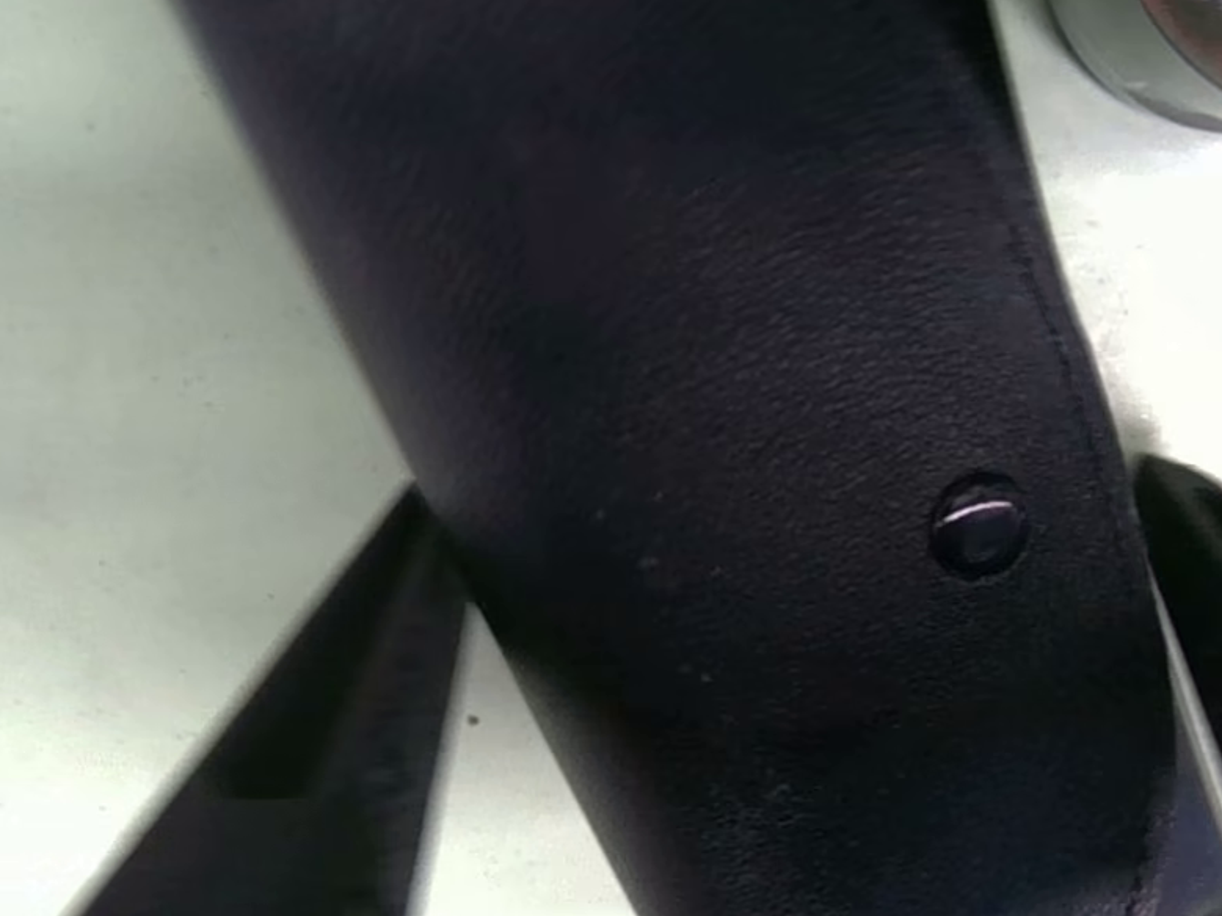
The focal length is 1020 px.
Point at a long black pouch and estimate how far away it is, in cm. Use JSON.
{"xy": [728, 421], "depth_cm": 8.7}
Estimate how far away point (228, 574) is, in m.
0.131
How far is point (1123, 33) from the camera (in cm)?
10.0
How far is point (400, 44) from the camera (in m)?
0.075
